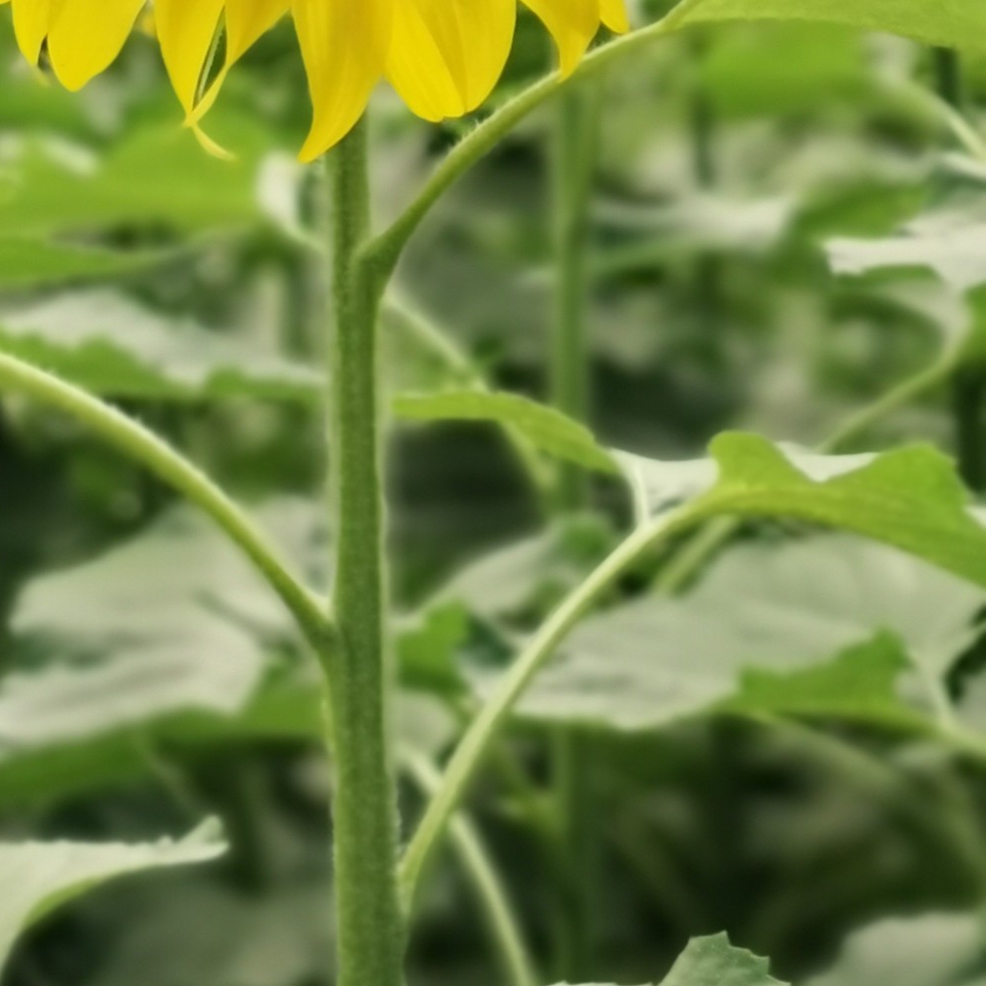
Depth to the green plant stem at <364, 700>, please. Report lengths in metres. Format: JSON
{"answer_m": 0.864}
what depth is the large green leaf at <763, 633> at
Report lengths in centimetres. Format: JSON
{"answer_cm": 106.4}
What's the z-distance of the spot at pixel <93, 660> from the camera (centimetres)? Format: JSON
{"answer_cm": 110.4}
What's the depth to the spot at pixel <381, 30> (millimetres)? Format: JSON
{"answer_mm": 851}
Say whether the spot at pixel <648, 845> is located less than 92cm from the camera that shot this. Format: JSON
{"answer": false}
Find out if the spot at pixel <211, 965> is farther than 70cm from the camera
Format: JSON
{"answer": true}
